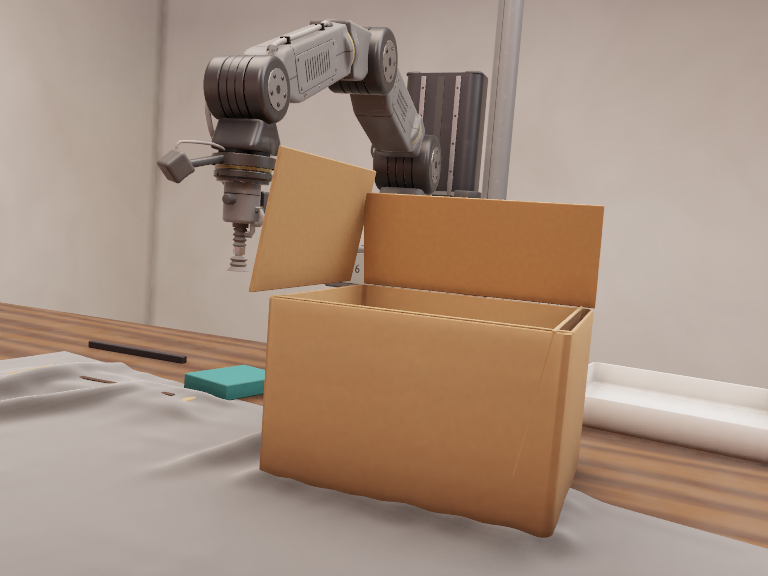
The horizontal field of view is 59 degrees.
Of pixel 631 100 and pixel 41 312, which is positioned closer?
pixel 41 312

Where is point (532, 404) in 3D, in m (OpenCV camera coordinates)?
(0.095, 0.074, 0.432)

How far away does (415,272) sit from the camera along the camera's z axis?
25.43 inches

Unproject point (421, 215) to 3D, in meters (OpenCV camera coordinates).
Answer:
(0.035, -0.067, 0.631)

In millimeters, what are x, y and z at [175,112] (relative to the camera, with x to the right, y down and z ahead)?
(-923, -777, 2999)

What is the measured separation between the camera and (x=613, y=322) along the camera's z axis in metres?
2.373

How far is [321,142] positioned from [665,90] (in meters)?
1.290

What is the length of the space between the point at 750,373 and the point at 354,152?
63.95 inches

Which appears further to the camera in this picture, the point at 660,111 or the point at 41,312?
the point at 660,111

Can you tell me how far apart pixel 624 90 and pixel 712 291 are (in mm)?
741

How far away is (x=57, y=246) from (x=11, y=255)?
20.2cm

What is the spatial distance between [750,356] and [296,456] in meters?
2.142

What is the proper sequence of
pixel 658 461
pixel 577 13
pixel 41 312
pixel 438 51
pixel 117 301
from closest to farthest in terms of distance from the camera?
pixel 658 461 < pixel 41 312 < pixel 577 13 < pixel 438 51 < pixel 117 301

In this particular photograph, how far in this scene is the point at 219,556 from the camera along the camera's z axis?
0.393 metres

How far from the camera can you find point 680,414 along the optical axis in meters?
0.674

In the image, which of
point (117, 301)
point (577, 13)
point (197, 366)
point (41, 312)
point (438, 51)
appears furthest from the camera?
point (117, 301)

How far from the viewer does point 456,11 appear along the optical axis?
251.3cm

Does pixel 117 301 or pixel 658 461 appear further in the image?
pixel 117 301

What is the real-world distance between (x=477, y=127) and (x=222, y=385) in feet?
3.178

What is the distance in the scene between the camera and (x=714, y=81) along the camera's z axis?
2.215 metres

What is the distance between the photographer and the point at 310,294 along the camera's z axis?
559 millimetres

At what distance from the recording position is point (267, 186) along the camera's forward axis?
2.850 meters

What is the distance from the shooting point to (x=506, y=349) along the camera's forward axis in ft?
1.430
